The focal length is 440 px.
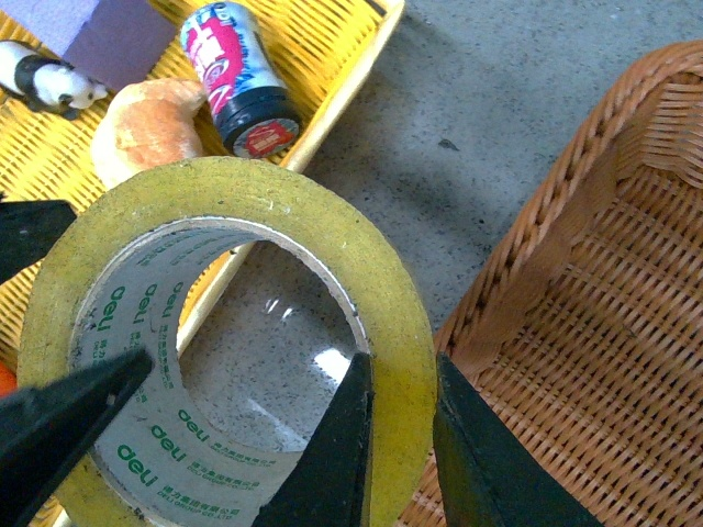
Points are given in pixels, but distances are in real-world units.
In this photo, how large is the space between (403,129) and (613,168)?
0.120 metres

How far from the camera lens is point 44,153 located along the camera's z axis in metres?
0.321

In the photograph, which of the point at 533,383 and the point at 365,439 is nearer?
the point at 365,439

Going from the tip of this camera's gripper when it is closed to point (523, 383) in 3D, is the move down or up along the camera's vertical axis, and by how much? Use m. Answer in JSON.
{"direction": "down", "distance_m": 0.041}

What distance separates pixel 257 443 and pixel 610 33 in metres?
0.328

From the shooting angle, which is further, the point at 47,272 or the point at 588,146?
the point at 588,146

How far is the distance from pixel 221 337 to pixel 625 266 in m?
0.245

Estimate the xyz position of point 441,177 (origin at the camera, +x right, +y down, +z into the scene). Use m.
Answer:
(0.054, -0.056, 0.268)

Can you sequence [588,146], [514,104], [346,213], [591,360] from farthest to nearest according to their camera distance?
[514,104], [591,360], [588,146], [346,213]

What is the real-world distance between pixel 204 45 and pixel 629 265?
263mm

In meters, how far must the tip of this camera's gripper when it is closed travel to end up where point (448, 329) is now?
0.104

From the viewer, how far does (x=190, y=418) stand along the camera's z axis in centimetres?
14.1

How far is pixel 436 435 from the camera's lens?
85 mm

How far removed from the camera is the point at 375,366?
0.096 m

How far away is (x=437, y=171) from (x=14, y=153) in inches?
12.31

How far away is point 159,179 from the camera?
0.100 metres

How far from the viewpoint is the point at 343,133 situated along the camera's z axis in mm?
282

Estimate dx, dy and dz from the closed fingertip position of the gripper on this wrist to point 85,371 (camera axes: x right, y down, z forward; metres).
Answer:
(-0.072, 0.002, 0.005)

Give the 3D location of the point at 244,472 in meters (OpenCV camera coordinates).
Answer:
(-0.033, 0.062, 0.132)

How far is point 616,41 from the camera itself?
25.2cm

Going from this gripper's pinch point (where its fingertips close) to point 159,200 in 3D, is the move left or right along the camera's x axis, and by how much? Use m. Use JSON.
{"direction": "left", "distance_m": 0.052}

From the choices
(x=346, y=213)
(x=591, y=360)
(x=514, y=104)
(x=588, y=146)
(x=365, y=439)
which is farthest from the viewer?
(x=514, y=104)

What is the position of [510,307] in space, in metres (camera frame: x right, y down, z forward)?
(0.078, 0.019, 0.216)

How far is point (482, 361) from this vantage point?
235mm

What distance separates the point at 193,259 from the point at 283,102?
142 mm

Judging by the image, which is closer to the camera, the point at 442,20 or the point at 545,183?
the point at 545,183

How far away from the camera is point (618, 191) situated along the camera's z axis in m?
0.236
